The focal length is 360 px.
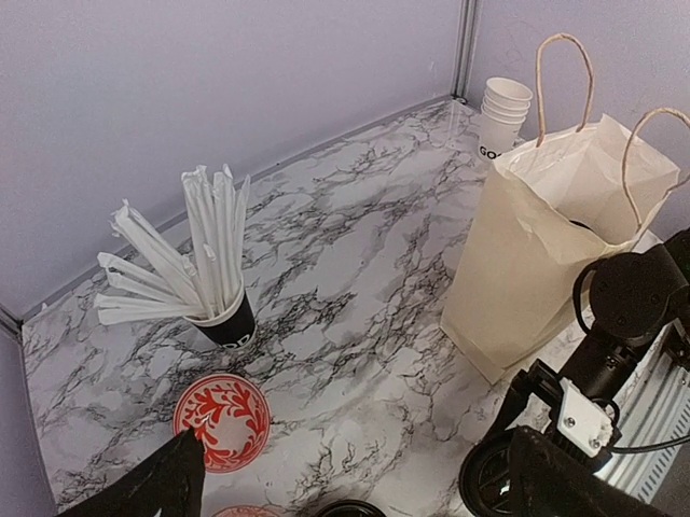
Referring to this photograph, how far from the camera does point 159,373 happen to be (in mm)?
443

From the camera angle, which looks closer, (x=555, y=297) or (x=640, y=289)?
(x=640, y=289)

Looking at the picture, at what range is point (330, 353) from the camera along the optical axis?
1.508 ft

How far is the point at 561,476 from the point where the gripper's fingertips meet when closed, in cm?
5.5

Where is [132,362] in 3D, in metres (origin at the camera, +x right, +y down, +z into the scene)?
(-0.320, 0.141, 0.452)

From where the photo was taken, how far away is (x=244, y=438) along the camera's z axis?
0.380 meters

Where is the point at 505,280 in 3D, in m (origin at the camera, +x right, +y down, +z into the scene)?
(0.141, 0.014, 0.316)

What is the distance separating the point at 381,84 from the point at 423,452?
719 millimetres

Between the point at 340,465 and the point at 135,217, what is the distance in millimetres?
348

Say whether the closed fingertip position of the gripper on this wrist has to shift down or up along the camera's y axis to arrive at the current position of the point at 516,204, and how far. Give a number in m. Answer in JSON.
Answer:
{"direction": "up", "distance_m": 0.101}

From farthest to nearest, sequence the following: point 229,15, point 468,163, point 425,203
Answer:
point 468,163
point 425,203
point 229,15

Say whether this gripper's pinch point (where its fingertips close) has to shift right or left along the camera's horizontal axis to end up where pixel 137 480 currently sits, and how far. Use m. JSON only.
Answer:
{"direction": "left", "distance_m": 0.050}

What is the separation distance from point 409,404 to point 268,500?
20.2 cm

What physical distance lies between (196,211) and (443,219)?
0.394m

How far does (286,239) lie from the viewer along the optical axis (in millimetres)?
579

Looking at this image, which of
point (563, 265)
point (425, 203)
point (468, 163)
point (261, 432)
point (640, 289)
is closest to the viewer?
point (640, 289)

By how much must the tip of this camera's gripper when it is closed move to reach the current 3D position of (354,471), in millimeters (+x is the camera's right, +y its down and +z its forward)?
(2, 180, 276)

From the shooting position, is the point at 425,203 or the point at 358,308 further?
the point at 425,203

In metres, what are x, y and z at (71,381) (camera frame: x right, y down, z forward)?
(-0.434, 0.180, 0.429)

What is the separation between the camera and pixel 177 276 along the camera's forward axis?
36.6cm

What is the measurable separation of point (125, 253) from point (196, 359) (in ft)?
0.922

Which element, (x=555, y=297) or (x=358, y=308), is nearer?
(x=555, y=297)

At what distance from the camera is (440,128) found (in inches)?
29.94

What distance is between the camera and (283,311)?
0.498 metres

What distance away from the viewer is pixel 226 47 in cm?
49.3

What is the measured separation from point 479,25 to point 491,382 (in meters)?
0.818

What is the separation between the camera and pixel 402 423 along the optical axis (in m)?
0.400
